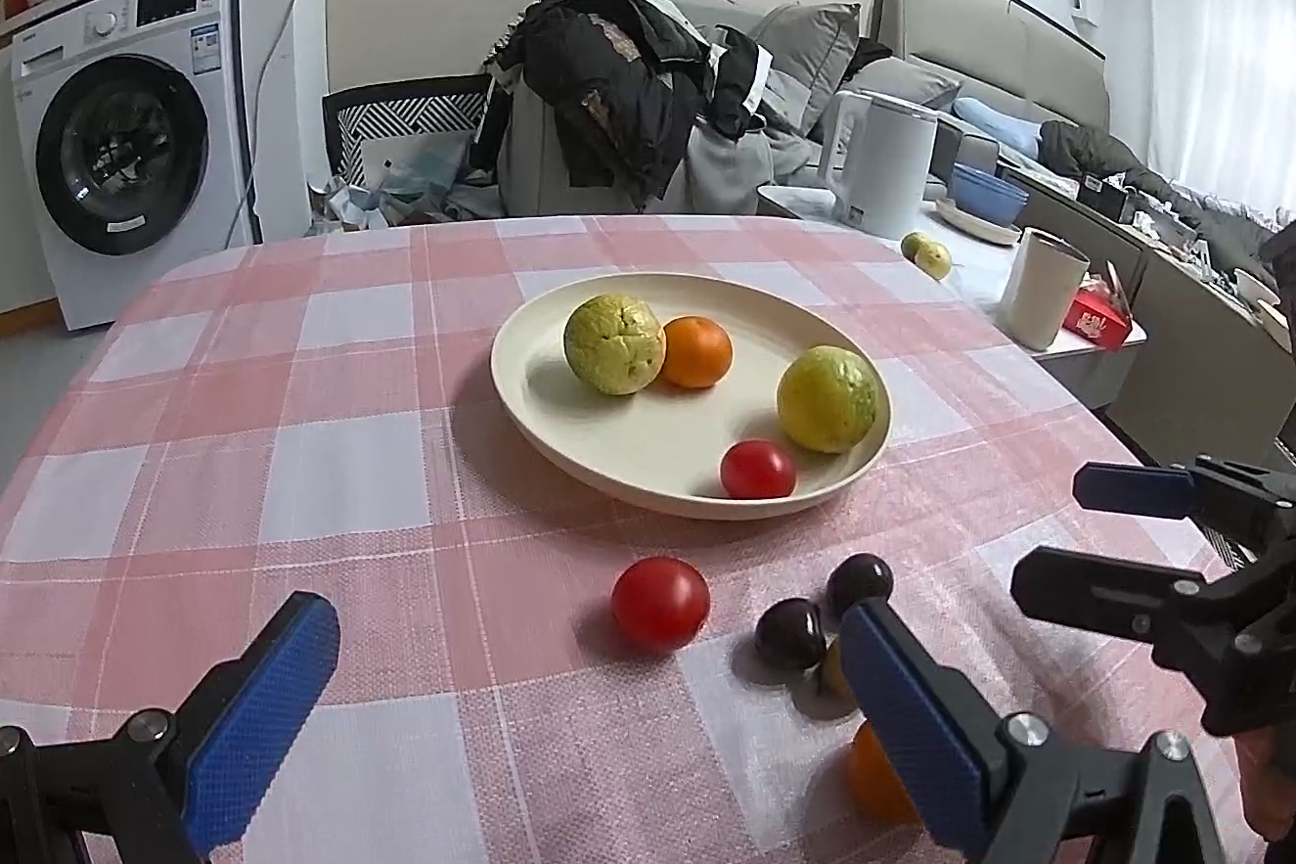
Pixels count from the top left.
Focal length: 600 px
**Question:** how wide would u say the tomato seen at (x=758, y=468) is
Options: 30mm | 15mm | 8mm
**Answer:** 30mm

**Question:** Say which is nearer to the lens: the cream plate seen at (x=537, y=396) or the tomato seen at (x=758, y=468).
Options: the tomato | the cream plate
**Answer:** the tomato

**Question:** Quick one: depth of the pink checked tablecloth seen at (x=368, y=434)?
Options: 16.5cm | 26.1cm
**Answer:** 26.1cm

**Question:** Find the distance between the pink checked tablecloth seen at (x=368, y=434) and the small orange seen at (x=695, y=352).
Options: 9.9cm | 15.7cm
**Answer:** 15.7cm

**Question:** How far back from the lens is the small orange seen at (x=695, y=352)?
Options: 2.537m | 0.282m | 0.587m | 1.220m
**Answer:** 0.282m

